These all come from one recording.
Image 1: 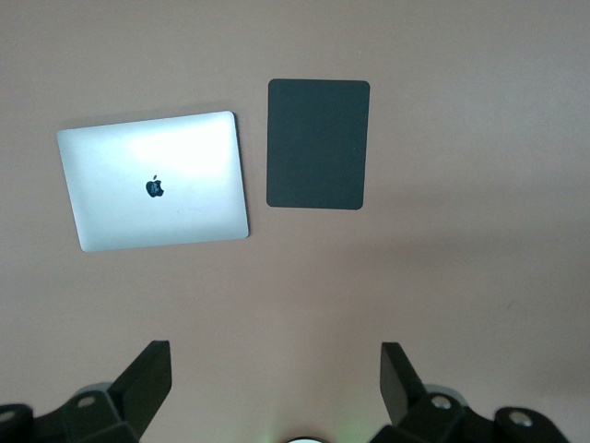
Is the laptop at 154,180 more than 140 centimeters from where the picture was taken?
No.
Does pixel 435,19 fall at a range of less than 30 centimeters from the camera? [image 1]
No.
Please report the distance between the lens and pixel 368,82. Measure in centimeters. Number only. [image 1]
56.8
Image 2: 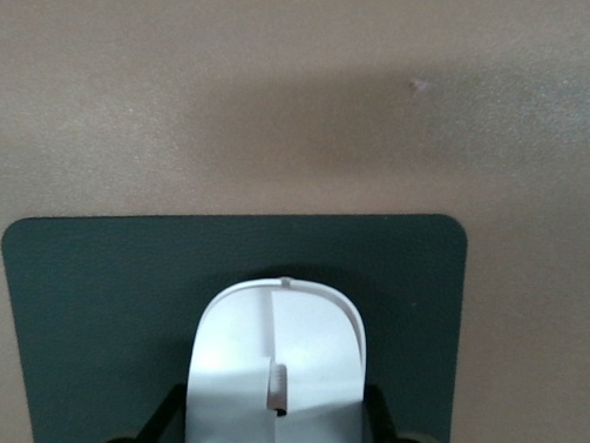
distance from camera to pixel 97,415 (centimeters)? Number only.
16.3
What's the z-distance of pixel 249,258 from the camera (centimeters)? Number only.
15.1
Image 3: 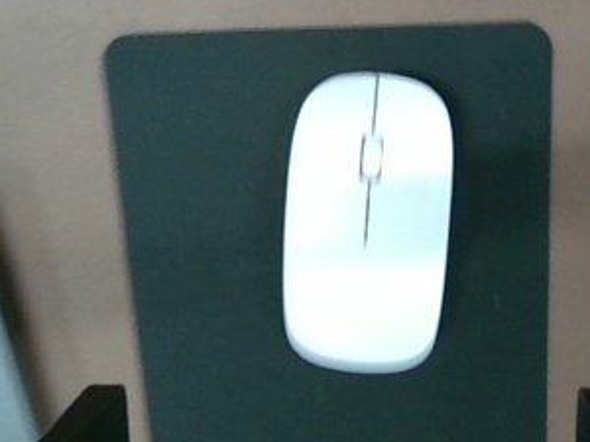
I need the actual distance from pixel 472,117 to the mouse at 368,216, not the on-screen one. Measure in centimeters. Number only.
5.2
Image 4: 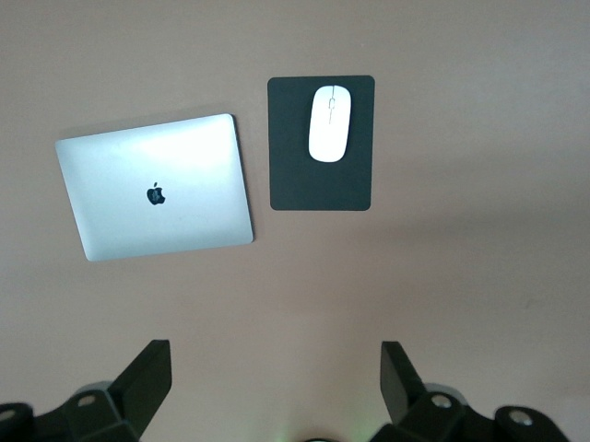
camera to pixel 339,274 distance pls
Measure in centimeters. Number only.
61.2
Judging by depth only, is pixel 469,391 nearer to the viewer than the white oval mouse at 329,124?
No.
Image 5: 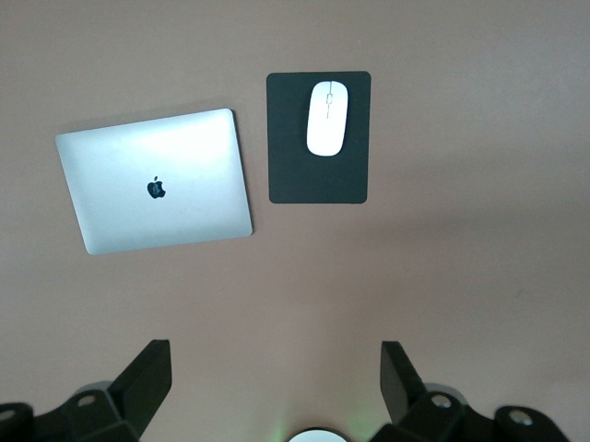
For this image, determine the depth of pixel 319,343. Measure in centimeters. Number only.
66.2
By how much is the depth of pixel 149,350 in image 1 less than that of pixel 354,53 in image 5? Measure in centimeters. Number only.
41.0
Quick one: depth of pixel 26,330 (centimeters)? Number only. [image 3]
32.6
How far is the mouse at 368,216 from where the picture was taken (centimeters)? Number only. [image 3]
26.9
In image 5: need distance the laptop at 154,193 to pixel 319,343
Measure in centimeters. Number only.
39.7
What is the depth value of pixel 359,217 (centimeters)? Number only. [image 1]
61.0
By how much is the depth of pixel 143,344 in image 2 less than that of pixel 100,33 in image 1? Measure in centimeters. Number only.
41.2
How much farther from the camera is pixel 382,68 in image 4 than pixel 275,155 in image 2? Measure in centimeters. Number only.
38.6
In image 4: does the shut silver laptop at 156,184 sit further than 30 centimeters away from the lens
Yes.
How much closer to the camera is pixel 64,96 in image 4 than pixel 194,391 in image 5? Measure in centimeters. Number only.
12.7
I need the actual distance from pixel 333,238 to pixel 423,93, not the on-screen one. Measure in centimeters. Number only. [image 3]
6.1
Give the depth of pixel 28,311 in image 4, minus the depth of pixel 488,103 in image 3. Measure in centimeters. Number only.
39.9
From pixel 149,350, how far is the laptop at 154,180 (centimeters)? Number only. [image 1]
51.9
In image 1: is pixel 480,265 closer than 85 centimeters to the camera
Yes.
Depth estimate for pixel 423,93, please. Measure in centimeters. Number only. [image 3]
25.3
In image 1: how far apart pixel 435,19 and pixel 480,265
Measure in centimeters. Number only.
40.9
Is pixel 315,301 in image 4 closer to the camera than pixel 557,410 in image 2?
No.
